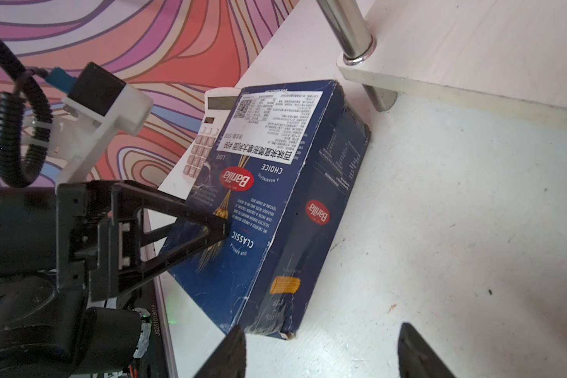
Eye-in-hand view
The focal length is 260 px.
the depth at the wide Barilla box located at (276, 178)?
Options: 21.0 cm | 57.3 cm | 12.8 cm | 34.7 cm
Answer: 21.0 cm
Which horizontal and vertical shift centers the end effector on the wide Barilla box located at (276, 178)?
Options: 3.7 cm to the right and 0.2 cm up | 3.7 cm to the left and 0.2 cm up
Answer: 3.7 cm to the left and 0.2 cm up
